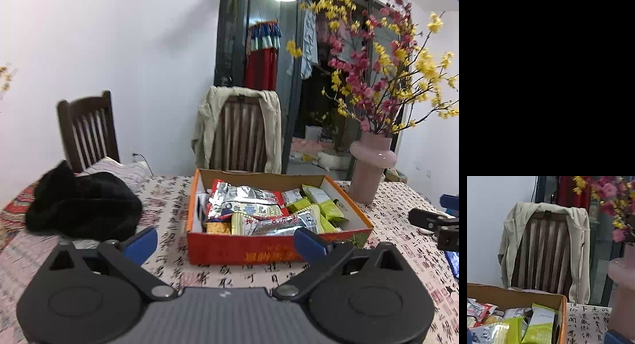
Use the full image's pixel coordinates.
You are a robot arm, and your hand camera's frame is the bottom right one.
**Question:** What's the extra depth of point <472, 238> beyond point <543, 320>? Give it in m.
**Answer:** 1.39 meters.

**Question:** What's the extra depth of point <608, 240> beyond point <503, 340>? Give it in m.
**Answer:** 1.75 meters.

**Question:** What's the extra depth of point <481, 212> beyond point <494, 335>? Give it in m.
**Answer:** 1.44 meters.

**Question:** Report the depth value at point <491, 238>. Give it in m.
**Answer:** 1.83 meters.

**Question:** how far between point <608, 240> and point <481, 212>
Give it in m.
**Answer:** 1.18 meters.

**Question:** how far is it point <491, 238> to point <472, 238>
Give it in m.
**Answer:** 0.17 meters.

